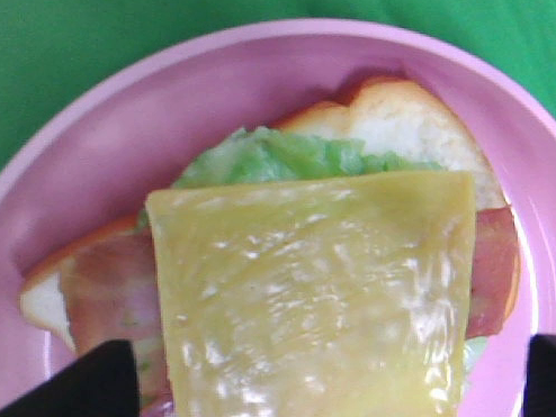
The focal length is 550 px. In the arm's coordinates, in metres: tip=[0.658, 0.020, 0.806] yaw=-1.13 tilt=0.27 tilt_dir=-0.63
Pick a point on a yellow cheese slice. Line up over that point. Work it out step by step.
Yellow cheese slice: pixel (315, 295)
Spot straight below the gripper: (295, 312)
Offset right in the image ~ 0.005 m
Offset up in the image ~ 0.004 m
Image right, in the arm's axes = (cos(yaw), sin(yaw)) = (cos(-1.13), sin(-1.13)) = (0.427, -0.904)
Image up, in the arm's axes = (-sin(yaw), cos(yaw)) = (0.904, 0.427)
Move = offset right * image right + offset up * image up = 0.005 * (0.427, -0.904) + 0.004 * (0.904, 0.427) = (0.006, -0.003) m
Target = tip + move = (0.658, 0.020) + (0.006, -0.003) = (0.664, 0.017) m
Distance to move = sqrt(0.006**2 + (-0.003)**2) = 0.007 m
Lined up before moving (within 0.02 m)? 0.007 < 0.02, so yes
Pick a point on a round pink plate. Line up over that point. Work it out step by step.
Round pink plate: pixel (127, 136)
Spot straight below the gripper: (295, 312)
Offset right in the image ~ -0.043 m
Offset up in the image ~ 0.048 m
Image right, in the arm's axes = (cos(yaw), sin(yaw)) = (cos(-1.13), sin(-1.13)) = (0.427, -0.904)
Image up, in the arm's axes = (-sin(yaw), cos(yaw)) = (0.904, 0.427)
Move = offset right * image right + offset up * image up = -0.043 * (0.427, -0.904) + 0.048 * (0.904, 0.427) = (0.025, 0.059) m
Target = tip + move = (0.658, 0.020) + (0.025, 0.059) = (0.683, 0.079) m
Distance to move = sqrt(0.025**2 + 0.059**2) = 0.064 m
Lined up before moving (within 0.02 m)? 0.064 >= 0.02, so no
